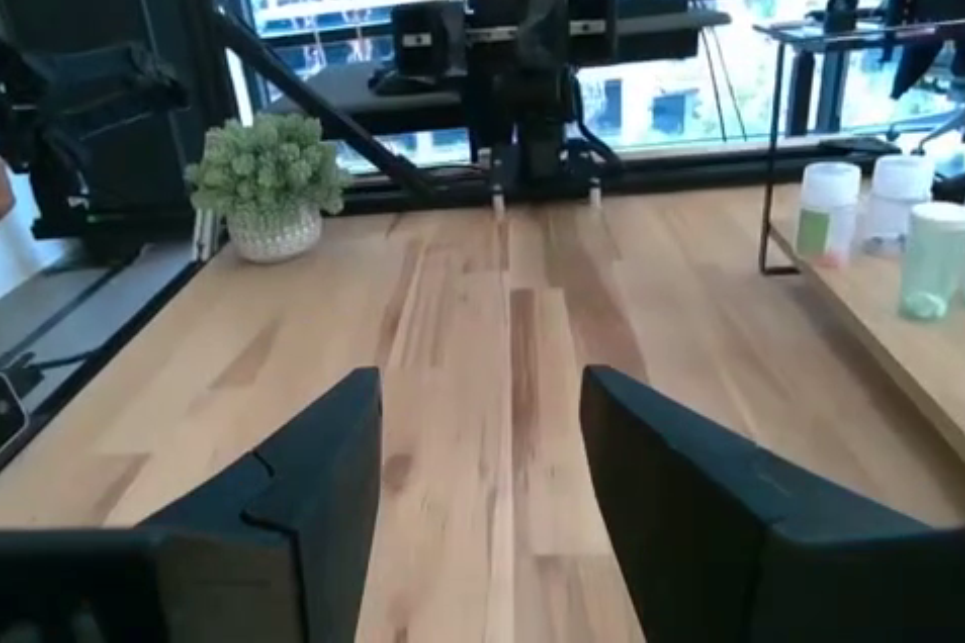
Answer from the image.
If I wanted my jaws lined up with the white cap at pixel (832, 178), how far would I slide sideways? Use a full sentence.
Measured sideways from the fingers, the position of the white cap at pixel (832, 178) is 0.245 m to the right.
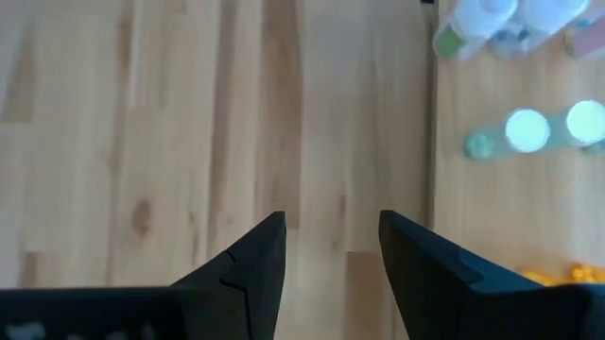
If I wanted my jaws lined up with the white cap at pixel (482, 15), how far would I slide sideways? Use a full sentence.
Measured sideways from the fingers, the position of the white cap at pixel (482, 15) is 0.103 m to the right.
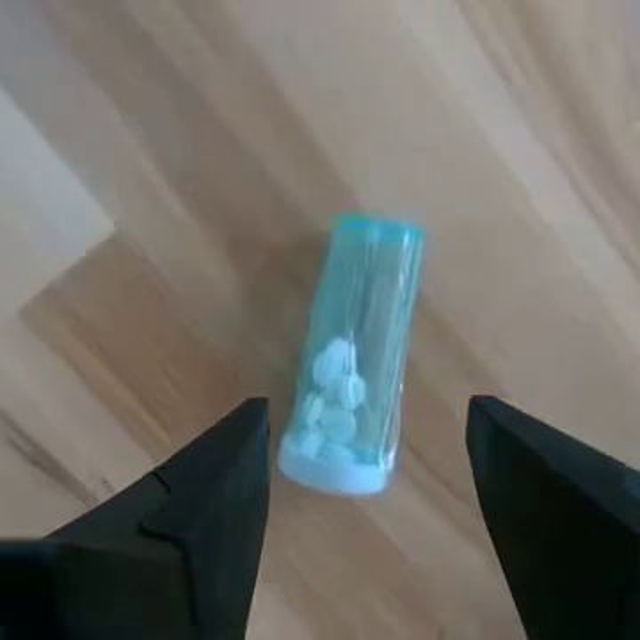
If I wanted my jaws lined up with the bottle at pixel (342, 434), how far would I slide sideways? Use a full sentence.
Measured sideways from the fingers, the position of the bottle at pixel (342, 434) is 0.006 m to the left.
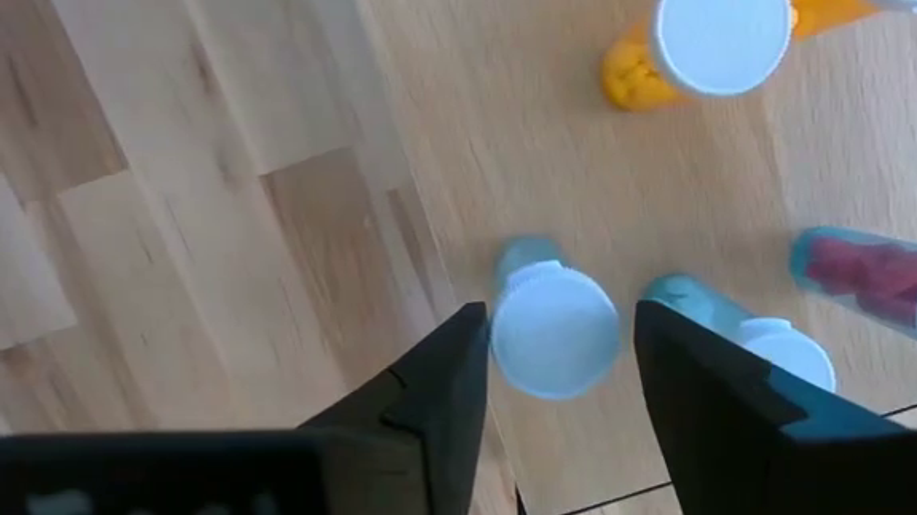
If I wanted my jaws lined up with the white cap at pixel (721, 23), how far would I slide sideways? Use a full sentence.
Measured sideways from the fingers, the position of the white cap at pixel (721, 23) is 0.026 m to the right.
